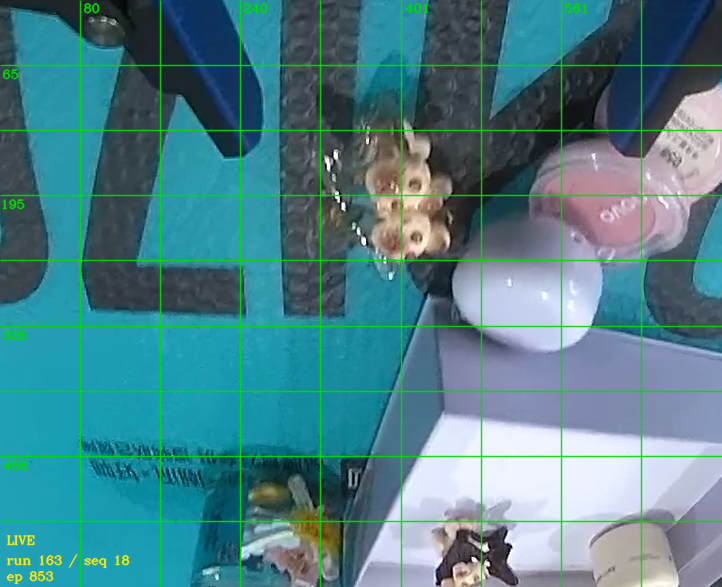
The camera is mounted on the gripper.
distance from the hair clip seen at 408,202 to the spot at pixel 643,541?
~278 millimeters
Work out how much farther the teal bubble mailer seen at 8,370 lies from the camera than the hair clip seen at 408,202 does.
~98 millimeters
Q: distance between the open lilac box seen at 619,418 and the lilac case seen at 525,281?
~65 millimeters
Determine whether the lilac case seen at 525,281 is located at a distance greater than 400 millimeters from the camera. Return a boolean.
false
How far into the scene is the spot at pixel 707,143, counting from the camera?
~159 millimeters
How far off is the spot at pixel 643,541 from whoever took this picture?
~302 millimeters
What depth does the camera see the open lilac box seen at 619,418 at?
~188 millimeters
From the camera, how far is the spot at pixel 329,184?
~198 millimeters
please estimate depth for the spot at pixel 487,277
~180 millimeters
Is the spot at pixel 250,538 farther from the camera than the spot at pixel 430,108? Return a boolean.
true
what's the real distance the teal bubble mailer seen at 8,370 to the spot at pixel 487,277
~238 millimeters
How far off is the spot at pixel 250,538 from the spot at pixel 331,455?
~59 millimeters
